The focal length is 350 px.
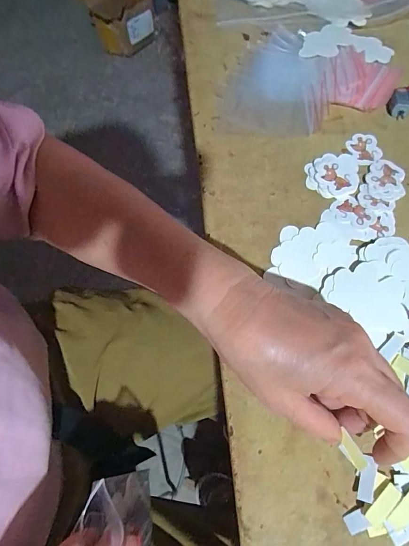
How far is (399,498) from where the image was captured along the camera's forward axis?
0.657ft

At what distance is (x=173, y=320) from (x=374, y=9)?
1.481 ft

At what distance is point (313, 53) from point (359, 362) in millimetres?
381

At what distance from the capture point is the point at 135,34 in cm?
161.6

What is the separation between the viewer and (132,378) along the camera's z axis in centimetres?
37.3

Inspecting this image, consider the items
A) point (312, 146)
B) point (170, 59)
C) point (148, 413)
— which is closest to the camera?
point (312, 146)

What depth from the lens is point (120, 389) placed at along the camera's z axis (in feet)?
1.24

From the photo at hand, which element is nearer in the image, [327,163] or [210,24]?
[327,163]

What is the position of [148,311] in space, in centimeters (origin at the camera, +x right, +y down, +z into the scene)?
(-5.6, 4.5, 39.8)

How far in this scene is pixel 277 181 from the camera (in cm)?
33.6

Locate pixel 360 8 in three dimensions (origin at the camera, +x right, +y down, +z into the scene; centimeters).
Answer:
(20.0, -32.6, 44.7)

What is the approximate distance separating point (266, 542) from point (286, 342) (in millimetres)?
131

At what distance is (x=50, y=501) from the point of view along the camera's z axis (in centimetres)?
31.6

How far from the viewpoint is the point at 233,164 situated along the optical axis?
0.35m

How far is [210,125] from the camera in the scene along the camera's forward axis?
0.38 meters

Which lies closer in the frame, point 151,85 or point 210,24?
point 210,24

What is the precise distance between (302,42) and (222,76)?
0.11m

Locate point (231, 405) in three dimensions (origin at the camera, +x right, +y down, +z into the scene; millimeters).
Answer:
(22, 97, 245)

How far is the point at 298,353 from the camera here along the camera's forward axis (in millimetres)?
184

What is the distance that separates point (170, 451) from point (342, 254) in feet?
2.63

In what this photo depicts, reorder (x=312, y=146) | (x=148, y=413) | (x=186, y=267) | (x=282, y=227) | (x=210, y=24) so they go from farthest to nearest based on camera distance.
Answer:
(x=210, y=24)
(x=148, y=413)
(x=312, y=146)
(x=282, y=227)
(x=186, y=267)

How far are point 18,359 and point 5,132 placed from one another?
17.2cm

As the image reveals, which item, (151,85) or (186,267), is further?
(151,85)
